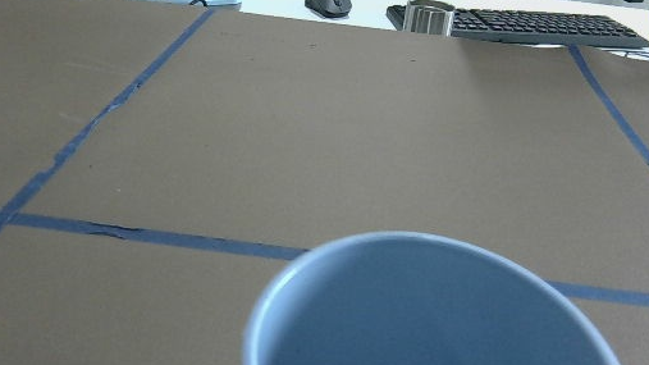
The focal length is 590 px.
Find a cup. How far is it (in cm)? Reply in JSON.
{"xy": [402, 342], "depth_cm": 16.9}
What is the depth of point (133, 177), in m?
0.354
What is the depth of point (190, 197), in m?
0.341
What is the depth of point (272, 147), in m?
0.402
